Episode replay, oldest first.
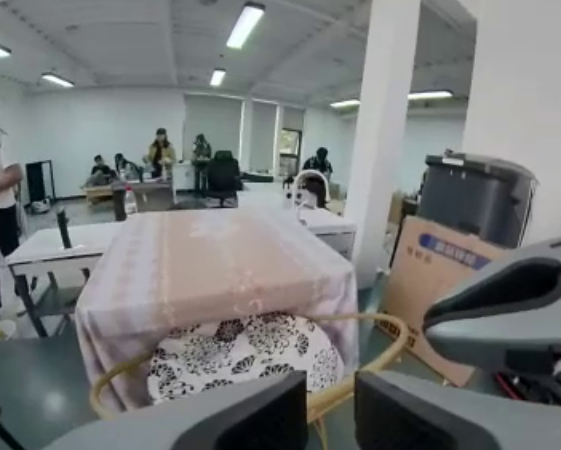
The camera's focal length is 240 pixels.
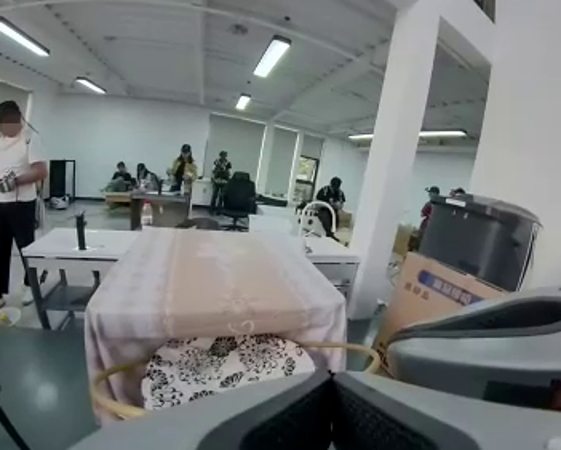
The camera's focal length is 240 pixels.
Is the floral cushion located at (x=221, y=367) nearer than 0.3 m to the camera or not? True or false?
False.

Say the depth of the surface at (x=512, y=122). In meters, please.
1.27

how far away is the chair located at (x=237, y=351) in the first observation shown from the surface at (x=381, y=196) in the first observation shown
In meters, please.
1.31

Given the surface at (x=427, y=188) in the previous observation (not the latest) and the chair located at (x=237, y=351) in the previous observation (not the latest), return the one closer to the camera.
chair located at (x=237, y=351) in the previous observation (not the latest)

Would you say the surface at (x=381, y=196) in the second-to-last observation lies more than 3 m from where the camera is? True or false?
False.

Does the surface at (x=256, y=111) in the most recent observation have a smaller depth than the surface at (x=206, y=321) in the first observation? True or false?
False.

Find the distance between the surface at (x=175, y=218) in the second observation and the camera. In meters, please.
3.43

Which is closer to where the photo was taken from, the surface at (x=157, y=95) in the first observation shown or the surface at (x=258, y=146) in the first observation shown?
surface at (x=157, y=95) in the first observation shown

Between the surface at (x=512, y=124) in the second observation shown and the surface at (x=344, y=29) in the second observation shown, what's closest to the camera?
surface at (x=512, y=124) in the second observation shown

